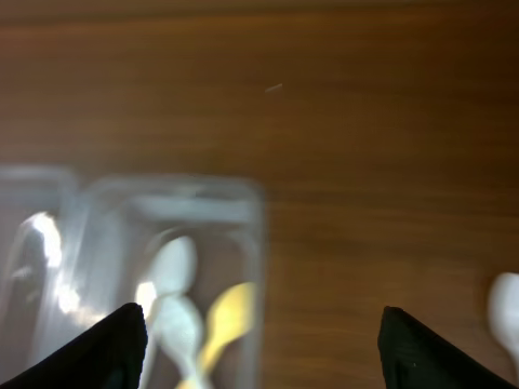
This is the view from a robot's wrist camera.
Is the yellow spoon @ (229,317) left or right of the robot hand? To grasp the yellow spoon @ (229,317), the jaws have to slide left.
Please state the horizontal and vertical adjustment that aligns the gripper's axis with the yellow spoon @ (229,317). To line the gripper up with the yellow spoon @ (229,317) in its own frame, it should move 0.029 meters to the left and 0.152 meters down.
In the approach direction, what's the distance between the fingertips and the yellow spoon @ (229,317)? Along the gripper's pointing direction, the yellow spoon @ (229,317) lies ahead of the fingertips by 0.160 meters.
